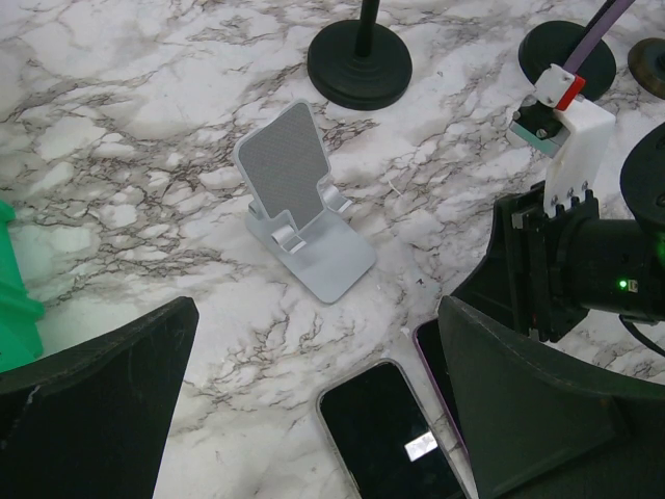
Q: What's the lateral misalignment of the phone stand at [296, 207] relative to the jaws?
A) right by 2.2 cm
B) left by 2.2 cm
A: B)
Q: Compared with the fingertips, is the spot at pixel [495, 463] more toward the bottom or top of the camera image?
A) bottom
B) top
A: A)
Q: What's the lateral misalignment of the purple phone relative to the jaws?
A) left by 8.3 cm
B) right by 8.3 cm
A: B)
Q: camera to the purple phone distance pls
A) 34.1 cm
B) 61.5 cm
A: A)
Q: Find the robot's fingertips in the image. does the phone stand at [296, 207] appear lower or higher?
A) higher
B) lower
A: A)
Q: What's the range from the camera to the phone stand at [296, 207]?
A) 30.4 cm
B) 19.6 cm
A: A)
